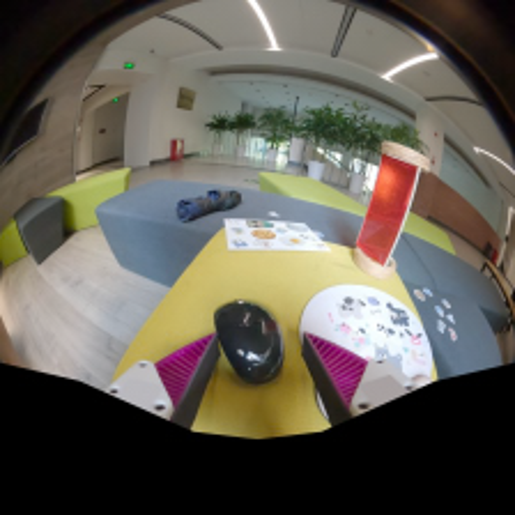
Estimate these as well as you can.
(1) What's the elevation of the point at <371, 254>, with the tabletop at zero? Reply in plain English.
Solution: Its height is 2.9 centimeters.
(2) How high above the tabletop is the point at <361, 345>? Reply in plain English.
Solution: Its height is 0.0 centimeters.
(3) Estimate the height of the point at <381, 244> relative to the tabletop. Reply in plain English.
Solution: It's 5.8 centimeters up.
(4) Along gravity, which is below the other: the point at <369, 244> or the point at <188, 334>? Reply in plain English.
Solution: It's the point at <188, 334>.
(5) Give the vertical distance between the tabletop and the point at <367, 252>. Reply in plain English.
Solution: Its height is 2.7 centimeters.
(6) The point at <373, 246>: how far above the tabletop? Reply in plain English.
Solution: It's 4.6 centimeters up.
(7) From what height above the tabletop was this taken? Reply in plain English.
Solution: The camera is at 19.2 centimeters.
